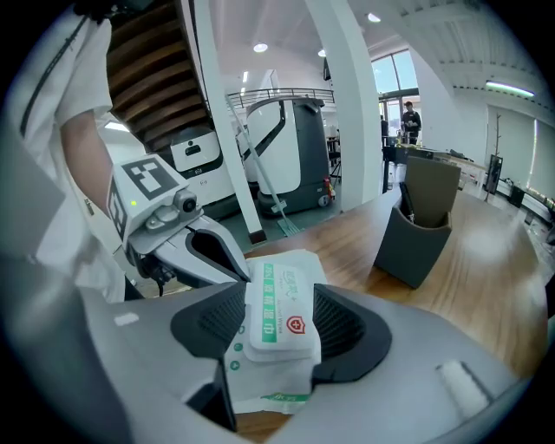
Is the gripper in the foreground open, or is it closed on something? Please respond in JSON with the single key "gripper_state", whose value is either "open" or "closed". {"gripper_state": "closed"}
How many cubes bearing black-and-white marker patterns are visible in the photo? One cube
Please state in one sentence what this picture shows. A fisheye view shows black gripper fingers around a white and green soft pack at a wooden table, with a dark grey holder on the table and a large white-walled room behind.
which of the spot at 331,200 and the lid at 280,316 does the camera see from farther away the spot at 331,200
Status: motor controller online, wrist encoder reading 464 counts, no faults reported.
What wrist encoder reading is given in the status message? 464 counts
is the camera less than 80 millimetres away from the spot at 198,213 no
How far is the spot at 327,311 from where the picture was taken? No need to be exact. 73 millimetres
